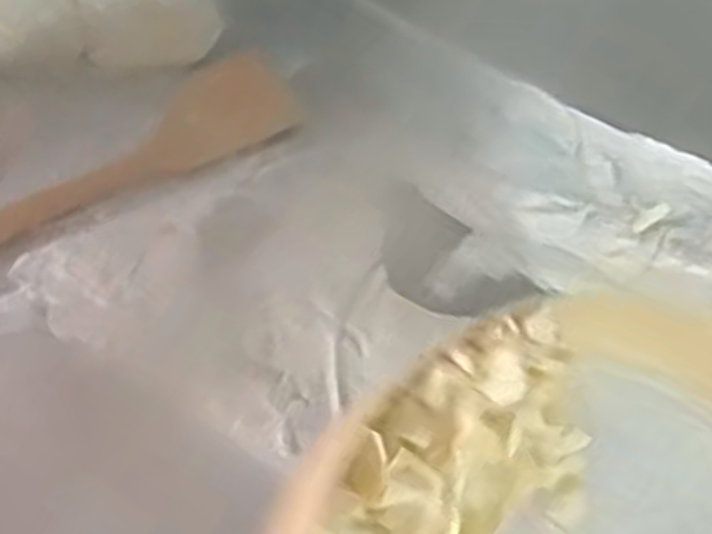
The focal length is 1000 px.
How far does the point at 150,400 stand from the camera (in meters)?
0.628

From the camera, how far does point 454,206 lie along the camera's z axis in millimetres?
768

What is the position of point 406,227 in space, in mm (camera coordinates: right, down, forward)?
(30, -25, 745)

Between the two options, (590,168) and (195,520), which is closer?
(195,520)

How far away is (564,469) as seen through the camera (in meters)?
0.499

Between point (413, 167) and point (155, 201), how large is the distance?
0.188 m

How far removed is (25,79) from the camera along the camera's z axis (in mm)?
740

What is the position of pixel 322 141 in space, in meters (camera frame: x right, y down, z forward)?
(-0.030, -0.090, 0.763)

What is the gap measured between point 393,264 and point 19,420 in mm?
280

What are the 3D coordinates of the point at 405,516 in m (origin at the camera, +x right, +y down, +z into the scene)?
(0.019, 0.103, 0.424)

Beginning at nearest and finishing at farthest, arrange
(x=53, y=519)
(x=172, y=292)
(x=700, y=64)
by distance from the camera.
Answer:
(x=53, y=519)
(x=172, y=292)
(x=700, y=64)

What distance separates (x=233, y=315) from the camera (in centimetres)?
67.1

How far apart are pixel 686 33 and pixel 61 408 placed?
1.593 feet

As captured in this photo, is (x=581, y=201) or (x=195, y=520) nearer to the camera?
(x=195, y=520)

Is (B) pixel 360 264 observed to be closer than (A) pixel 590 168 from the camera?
Yes

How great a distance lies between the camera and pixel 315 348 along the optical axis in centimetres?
67.4

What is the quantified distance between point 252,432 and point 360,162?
0.743ft

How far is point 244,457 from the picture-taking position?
24.54 inches

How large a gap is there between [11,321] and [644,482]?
1.348 ft

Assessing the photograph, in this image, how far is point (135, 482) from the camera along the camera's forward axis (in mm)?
597

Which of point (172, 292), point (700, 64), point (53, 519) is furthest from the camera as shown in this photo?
point (700, 64)

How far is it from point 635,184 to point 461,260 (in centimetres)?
15.2

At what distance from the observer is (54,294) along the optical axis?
0.646m
